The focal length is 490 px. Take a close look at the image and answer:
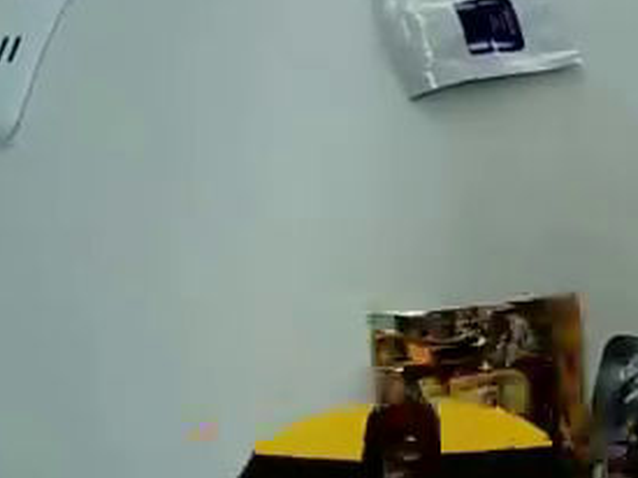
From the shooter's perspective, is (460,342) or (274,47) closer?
(460,342)

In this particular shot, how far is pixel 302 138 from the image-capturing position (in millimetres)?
153

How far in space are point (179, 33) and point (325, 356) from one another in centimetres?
12.5

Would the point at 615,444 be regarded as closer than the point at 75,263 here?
Yes

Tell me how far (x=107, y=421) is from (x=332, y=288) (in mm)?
91

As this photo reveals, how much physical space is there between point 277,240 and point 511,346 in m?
0.07

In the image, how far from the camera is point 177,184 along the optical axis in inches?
6.19

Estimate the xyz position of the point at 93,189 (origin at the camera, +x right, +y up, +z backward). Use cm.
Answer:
(-8.1, 1.6, -16.2)

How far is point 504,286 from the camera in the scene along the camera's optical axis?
0.446 feet

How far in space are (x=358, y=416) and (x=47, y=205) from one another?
0.14 meters

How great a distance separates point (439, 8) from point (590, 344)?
12.2 cm

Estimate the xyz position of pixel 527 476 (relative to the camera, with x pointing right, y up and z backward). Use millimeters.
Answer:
(36, -44, -75)

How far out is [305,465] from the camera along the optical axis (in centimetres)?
8.9

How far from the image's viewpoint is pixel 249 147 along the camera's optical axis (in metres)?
0.15

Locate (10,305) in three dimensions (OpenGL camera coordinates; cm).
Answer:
(-12.0, -2.9, -16.2)

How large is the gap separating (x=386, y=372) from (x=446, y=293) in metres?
0.03

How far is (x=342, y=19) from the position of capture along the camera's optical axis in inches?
6.20

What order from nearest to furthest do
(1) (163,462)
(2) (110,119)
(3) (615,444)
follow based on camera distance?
1. (3) (615,444)
2. (1) (163,462)
3. (2) (110,119)

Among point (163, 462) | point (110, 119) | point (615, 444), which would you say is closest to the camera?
point (615, 444)

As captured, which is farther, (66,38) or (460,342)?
(66,38)

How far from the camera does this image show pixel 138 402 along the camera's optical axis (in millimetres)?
148

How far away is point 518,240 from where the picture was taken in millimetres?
137

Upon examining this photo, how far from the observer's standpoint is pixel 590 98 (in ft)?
0.46
